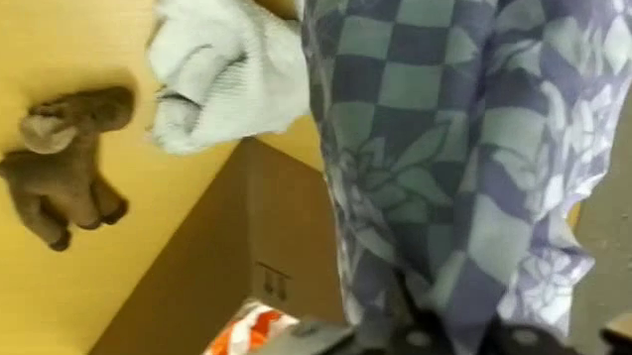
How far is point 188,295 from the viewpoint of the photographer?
2.505 feet

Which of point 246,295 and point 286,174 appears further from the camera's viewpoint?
point 286,174

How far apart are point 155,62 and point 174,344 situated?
0.942 feet

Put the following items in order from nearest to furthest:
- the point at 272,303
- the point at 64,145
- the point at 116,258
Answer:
the point at 272,303 < the point at 64,145 < the point at 116,258

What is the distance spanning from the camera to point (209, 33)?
710mm

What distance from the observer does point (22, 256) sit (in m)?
0.911

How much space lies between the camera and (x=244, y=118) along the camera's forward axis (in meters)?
0.723

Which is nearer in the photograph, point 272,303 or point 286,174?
point 272,303

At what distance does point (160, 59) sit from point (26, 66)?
0.148 m

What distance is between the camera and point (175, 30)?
70.7cm

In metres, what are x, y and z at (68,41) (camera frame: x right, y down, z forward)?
(-0.250, -0.137, 0.748)

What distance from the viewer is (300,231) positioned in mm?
729

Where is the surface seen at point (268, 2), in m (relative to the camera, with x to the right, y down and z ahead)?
(-0.047, -0.171, 0.731)

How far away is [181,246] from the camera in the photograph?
0.856m

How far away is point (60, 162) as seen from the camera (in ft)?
2.530

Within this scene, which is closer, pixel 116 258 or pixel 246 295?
pixel 246 295

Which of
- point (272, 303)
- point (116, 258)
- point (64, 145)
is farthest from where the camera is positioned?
point (116, 258)

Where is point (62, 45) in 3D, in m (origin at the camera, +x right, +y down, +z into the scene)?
(-0.258, -0.134, 0.751)

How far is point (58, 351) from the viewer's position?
1.018m

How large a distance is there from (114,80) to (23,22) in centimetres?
10.2

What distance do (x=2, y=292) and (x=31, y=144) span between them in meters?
0.285

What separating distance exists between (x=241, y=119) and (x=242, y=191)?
7.9cm

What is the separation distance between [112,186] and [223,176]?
136mm
